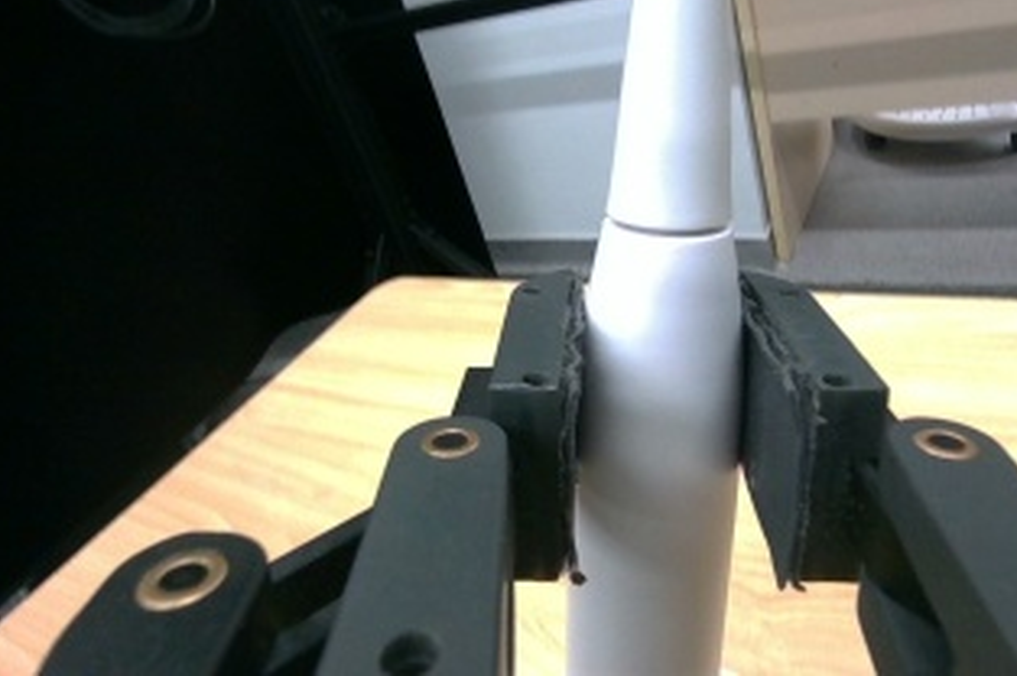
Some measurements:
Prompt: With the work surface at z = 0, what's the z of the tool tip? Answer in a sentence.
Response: I'd estimate 18.5 cm.

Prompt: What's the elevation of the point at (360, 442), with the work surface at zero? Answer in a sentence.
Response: Its height is 0.0 cm.

